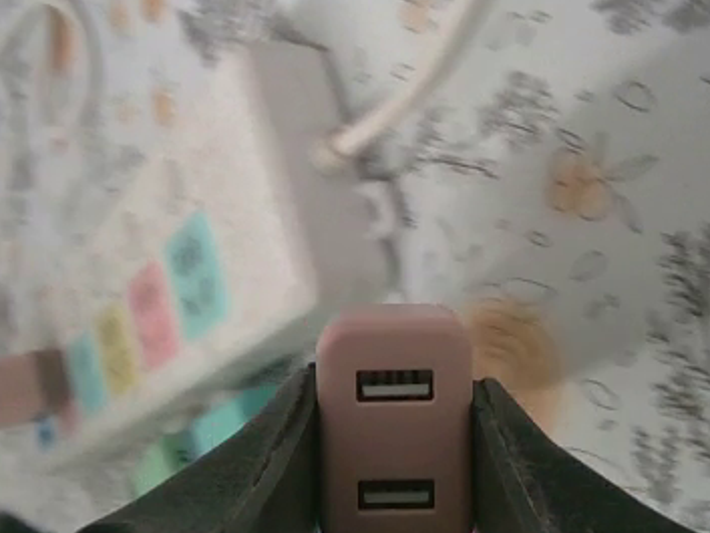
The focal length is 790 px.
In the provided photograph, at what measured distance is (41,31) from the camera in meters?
0.440

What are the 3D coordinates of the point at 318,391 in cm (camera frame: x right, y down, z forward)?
(-0.6, 2.0, 12.9)

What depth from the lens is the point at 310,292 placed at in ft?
0.672

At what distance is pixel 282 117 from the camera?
0.215m

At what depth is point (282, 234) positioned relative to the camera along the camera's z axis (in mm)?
207

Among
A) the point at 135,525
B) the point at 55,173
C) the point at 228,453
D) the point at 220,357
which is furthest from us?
the point at 55,173

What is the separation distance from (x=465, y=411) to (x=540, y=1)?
9.5 cm

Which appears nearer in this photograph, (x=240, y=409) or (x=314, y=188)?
(x=314, y=188)

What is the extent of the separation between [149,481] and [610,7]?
24.8cm

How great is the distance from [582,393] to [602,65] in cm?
7.1

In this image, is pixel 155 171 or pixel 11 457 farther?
pixel 11 457

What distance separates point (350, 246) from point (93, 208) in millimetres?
237

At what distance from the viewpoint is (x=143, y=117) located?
345mm

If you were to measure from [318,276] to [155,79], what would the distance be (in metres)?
0.166

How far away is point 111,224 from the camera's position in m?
0.305

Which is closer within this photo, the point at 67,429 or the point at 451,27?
the point at 451,27

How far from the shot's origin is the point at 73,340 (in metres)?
0.356

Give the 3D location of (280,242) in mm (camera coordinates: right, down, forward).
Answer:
(-19, -6, 209)

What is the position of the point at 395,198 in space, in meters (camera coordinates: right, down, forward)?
(0.011, -0.018, 0.216)

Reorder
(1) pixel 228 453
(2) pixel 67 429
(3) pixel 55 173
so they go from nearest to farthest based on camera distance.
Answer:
(1) pixel 228 453 < (2) pixel 67 429 < (3) pixel 55 173

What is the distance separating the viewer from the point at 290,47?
0.226 metres

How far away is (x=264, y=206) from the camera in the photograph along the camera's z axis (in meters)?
0.213

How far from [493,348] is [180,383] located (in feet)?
0.401
